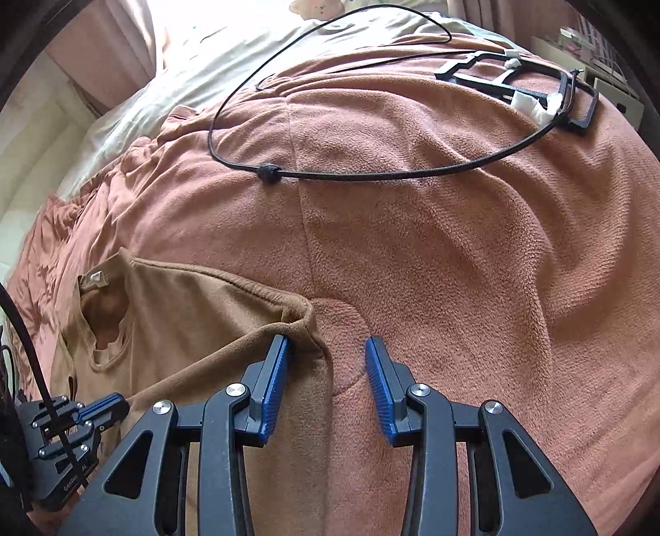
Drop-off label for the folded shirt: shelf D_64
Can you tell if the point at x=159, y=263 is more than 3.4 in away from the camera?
yes
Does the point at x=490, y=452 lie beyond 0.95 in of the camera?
yes
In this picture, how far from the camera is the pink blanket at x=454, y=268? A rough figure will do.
5 in
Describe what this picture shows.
A gripper's two dark jaws with blue pads reach over a bed with a pink blanket, where a brown garment and a black cable are lying.
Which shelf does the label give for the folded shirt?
The label gives shelf D_64 for the folded shirt.
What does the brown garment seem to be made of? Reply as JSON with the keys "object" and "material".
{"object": "brown garment", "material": "fabric"}
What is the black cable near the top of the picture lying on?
The black cable is lying on the pink blanket.
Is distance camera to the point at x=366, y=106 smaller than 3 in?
no
